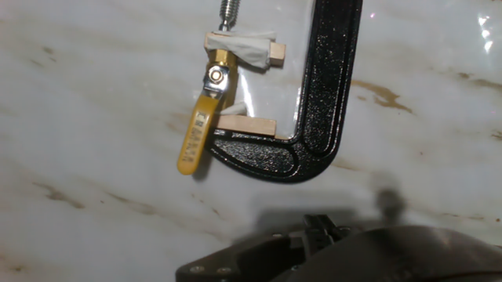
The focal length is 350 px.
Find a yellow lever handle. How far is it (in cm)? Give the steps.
Pixel: (205, 109)
Endpoints: (183, 174), (208, 97)
Size in pixels = √((208 − 183)² + (174 − 97)²) = 81 px
Physical size ≈ 6.7 cm
Depth = focal length × physical size ÷ size in pixels = 350 × 6.7 ÷ 81 = 29.0 cm
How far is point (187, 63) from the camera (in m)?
0.356
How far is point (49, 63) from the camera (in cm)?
35.6
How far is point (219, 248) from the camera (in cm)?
35.3
